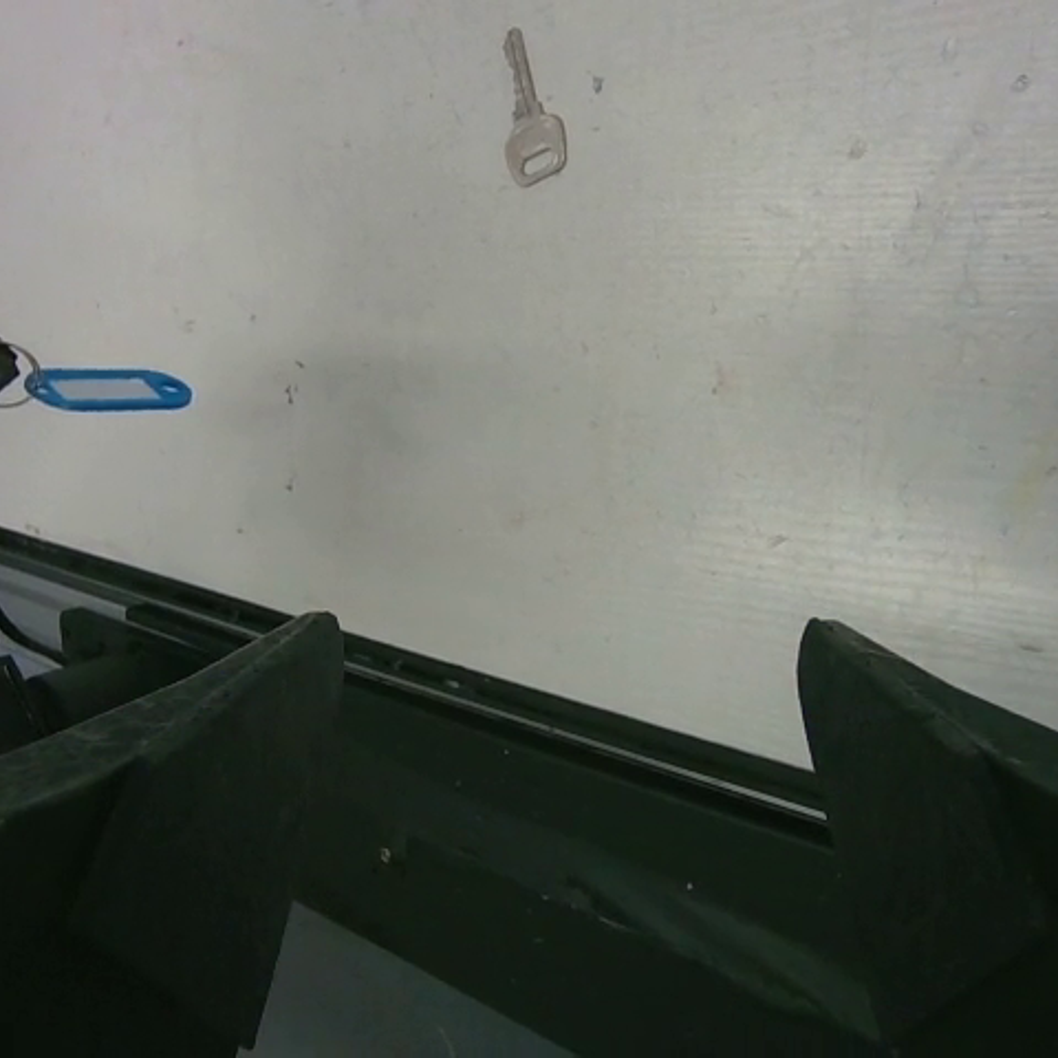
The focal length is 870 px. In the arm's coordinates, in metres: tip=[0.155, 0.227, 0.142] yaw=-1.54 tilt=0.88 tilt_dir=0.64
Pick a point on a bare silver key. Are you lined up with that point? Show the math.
Bare silver key: at (530, 122)
Spot straight below the gripper: (844, 518)
Gap right in the image ≈ -0.118 m
Gap up in the image ≈ 0.130 m
Image right, in the arm's axes = (cos(yaw), sin(yaw)) = (cos(-1.54), sin(-1.54)) = (0.031, -1.000)
Image up, in the arm's axes = (-sin(yaw), cos(yaw)) = (1.000, 0.031)
Move = gap right × image right + gap up × image up = -0.118 × (0.031, -1.000) + 0.130 × (1.000, 0.031) = (0.126, 0.122) m
New position = tip + move = (0.155, 0.227) + (0.126, 0.122) = (0.281, 0.349) m
Length of the move = √(0.126² + 0.122²) = 0.175 m
Lined up (within 0.02 m)? 0.175 ≥ 0.02, so no
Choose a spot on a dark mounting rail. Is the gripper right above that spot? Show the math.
Dark mounting rail: at (547, 728)
Spot straight below the gripper: (844, 518)
Gap right in the image ≈ -0.113 m
Gap up in the image ≈ -0.098 m
Image right, in the arm's axes = (cos(yaw), sin(yaw)) = (cos(-1.54), sin(-1.54)) = (0.031, -1.000)
Image up, in the arm's axes = (-sin(yaw), cos(yaw)) = (1.000, 0.031)
Move = gap right × image right + gap up × image up = -0.113 × (0.031, -1.000) + (-0.098) × (1.000, 0.031) = (-0.102, 0.110) m
New position = tip + move = (0.155, 0.227) + (-0.102, 0.110) = (0.053, 0.337) m
Length of the move = √((-0.102)² + 0.110²) = 0.150 m
Lined up (within 0.02 m)? 0.150 ≥ 0.02, so no
